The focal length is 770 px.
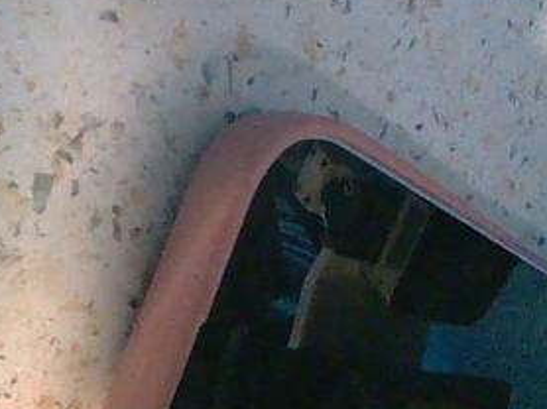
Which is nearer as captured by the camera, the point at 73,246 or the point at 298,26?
the point at 73,246

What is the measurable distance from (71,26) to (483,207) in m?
0.097

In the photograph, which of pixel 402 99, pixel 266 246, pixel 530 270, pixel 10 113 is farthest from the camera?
pixel 530 270

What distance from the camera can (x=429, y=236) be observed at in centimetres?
12.9

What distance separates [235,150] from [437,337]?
2.32 inches

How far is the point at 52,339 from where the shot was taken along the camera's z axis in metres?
0.086

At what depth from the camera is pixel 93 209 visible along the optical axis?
8.8cm

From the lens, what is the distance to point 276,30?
4.14 inches

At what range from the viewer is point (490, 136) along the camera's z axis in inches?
5.97

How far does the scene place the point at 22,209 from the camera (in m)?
0.081

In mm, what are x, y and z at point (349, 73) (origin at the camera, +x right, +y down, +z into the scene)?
(11, -20, 118)

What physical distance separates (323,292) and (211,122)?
3.0 cm

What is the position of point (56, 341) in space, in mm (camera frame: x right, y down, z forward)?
(-25, 16, 87)

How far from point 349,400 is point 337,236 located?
2.6cm

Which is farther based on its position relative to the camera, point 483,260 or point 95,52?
point 483,260

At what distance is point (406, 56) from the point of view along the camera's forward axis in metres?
0.128

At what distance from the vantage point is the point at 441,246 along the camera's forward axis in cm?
13.2

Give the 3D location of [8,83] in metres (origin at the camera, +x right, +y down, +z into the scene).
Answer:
(-0.028, -0.013, 0.078)

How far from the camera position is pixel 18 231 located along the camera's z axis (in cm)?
8.1

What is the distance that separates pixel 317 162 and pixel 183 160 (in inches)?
0.75

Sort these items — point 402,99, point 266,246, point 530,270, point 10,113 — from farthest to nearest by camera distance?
point 530,270 → point 402,99 → point 266,246 → point 10,113
